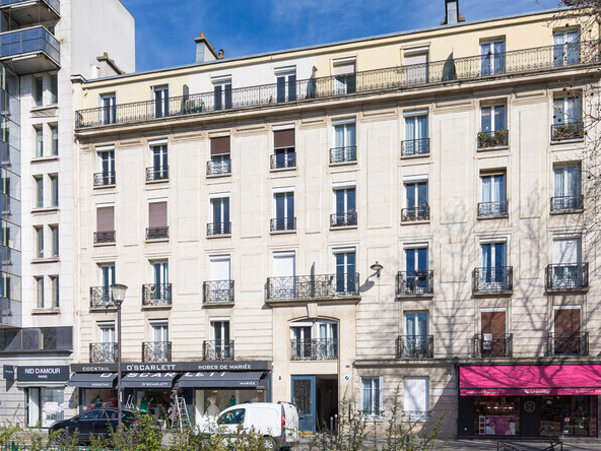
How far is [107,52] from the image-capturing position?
32541mm

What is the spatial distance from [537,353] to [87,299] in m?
19.4

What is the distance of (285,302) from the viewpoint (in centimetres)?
2452

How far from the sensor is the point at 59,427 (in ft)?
67.2

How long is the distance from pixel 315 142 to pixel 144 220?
27.9 ft

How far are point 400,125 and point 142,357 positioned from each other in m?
14.8

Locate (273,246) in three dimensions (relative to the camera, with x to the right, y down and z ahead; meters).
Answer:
(-1.10, 0.87, 25.21)

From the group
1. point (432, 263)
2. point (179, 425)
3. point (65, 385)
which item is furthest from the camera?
point (65, 385)

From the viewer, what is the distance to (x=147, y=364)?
85.1 feet

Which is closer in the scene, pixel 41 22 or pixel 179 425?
pixel 179 425

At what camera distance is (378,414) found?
22447 millimetres

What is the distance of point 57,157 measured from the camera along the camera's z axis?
2908 cm

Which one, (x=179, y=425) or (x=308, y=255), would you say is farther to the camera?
(x=308, y=255)

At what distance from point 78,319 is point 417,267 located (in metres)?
15.4

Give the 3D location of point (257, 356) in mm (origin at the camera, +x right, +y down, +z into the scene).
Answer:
(-1743, 5375, 24901)

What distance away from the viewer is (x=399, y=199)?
77.6ft

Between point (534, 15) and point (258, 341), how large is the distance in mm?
17214

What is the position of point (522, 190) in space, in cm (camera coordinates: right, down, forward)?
(849, -134, 2213)

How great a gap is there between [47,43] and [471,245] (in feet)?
69.9

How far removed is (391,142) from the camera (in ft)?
78.8

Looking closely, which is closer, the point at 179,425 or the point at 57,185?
the point at 179,425

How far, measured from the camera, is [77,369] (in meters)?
27.0

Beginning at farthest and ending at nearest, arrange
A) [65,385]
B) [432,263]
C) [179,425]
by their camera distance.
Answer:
[65,385] > [432,263] > [179,425]
